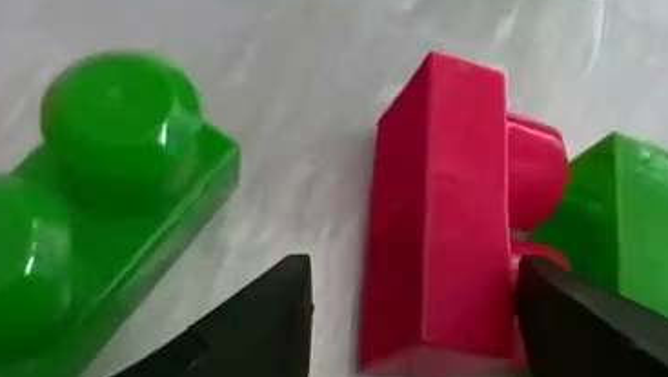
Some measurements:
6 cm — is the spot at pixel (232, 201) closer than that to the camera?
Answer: no
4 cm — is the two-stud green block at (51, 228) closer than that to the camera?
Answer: no
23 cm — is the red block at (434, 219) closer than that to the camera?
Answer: yes
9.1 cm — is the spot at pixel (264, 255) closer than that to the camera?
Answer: no
